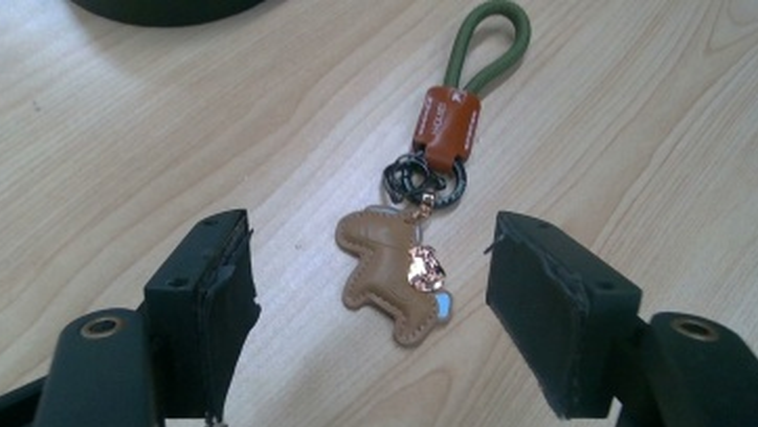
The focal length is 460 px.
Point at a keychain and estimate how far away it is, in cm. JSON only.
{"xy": [396, 277], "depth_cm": 17.6}
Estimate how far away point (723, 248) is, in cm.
19.1
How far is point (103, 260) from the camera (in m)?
0.182
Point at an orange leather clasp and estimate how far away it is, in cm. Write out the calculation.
Pixel: (449, 114)
Edges: (417, 122), (472, 136)
Apparent size = sqrt((472 - 417)**2 + (136 - 122)**2) = 57 px
Actual size ~ 2.5 cm
Distance = focal length * actual size / apparent size = 460 * 2.5 / 57 = 20.2 cm
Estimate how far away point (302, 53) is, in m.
0.223
